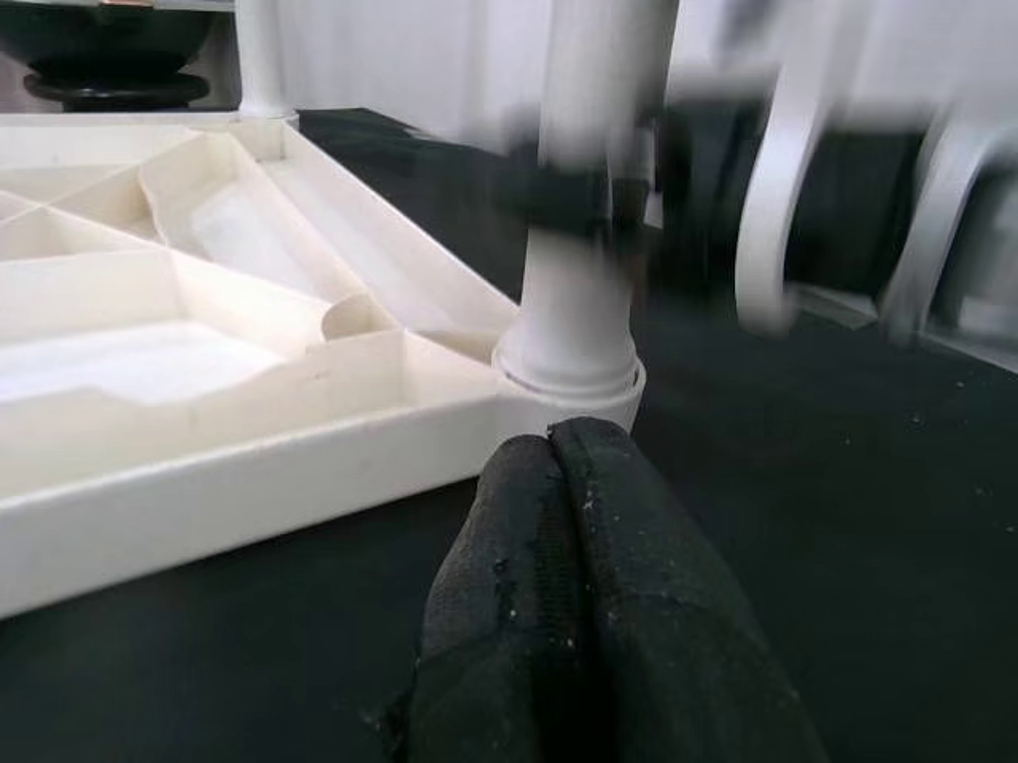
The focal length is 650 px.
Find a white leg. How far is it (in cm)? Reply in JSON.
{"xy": [260, 46], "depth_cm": 50.2}
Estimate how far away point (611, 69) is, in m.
0.159
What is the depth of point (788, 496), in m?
0.253
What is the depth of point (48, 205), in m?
0.288
